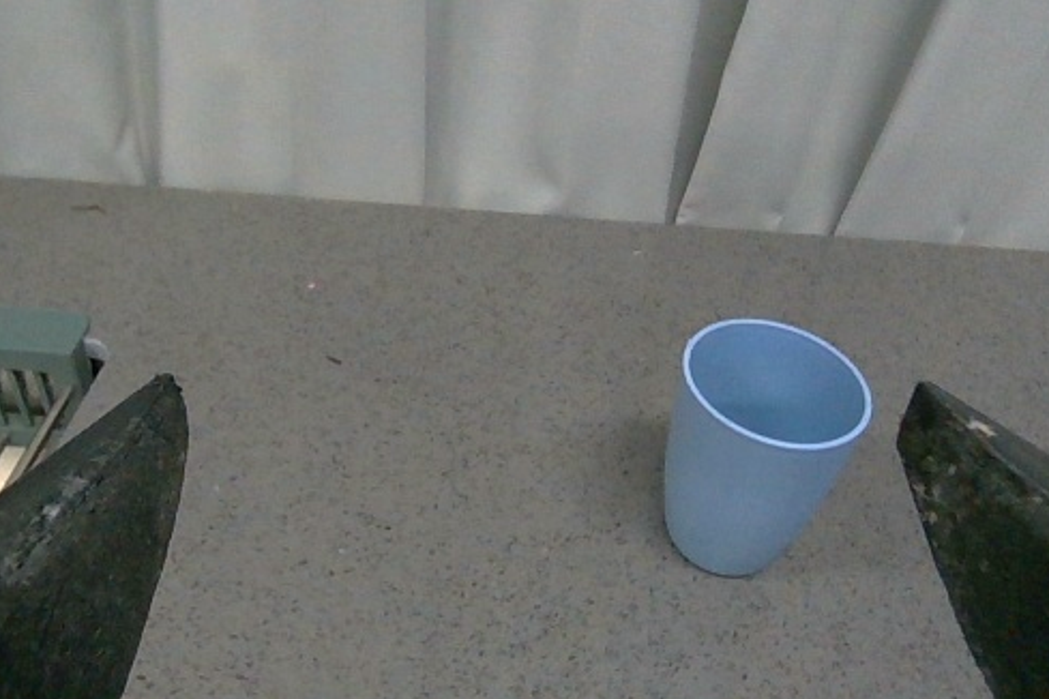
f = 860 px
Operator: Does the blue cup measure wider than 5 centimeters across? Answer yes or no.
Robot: Yes
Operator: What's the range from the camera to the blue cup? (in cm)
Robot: 42 centimeters
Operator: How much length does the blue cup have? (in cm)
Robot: 12 centimeters
